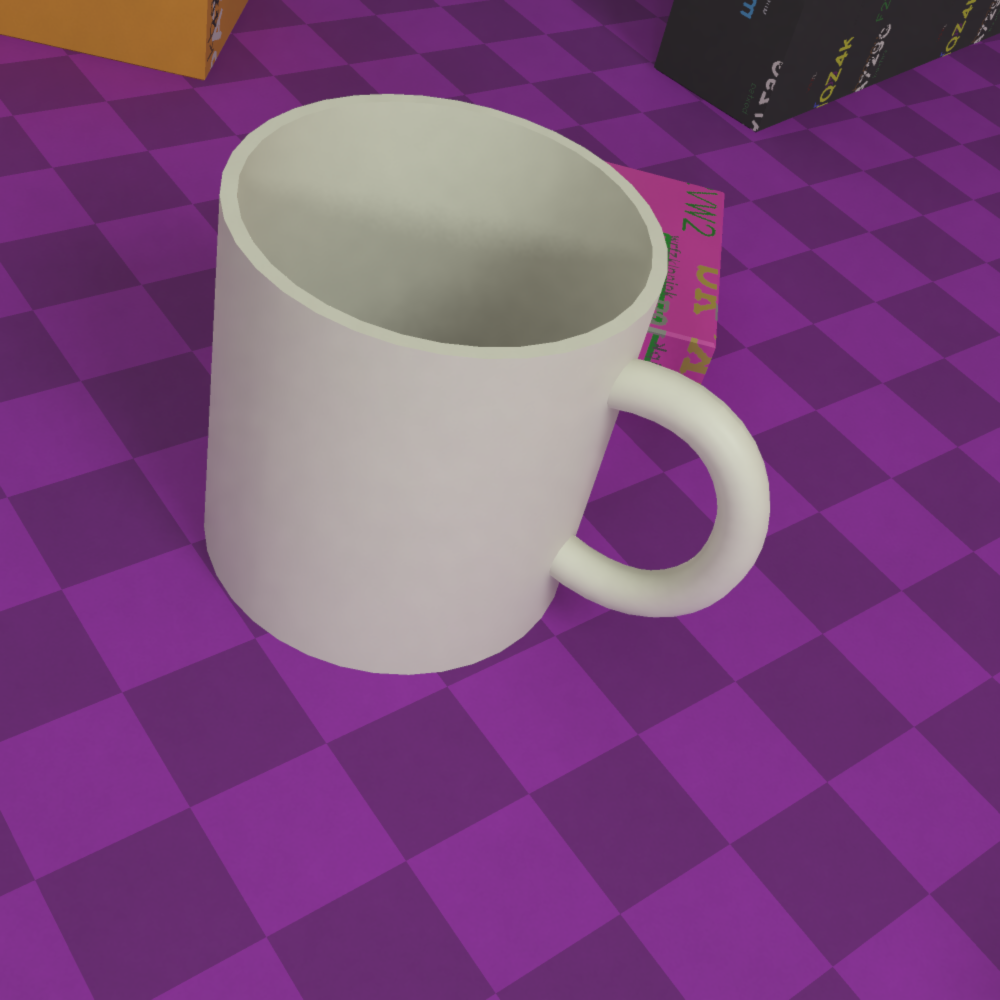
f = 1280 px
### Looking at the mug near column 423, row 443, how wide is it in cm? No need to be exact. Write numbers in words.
ten centimetres

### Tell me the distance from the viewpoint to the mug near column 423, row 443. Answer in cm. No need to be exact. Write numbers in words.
twenty-two centimetres

